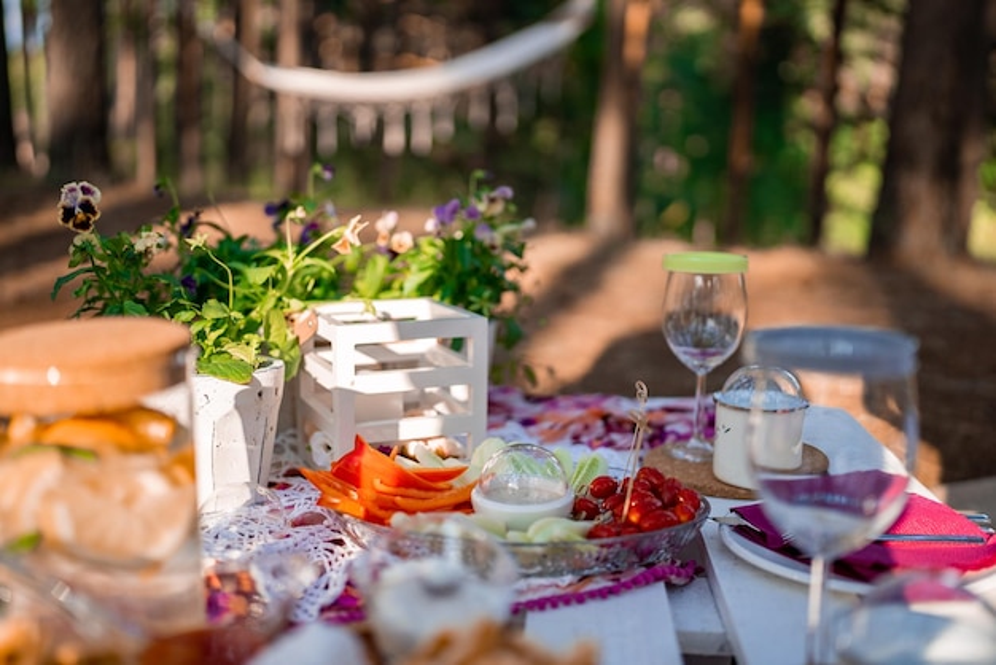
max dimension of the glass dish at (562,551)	0.28 metres
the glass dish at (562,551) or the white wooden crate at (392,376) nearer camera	the glass dish
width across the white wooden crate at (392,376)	0.15 metres
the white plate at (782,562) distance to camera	1.23 metres
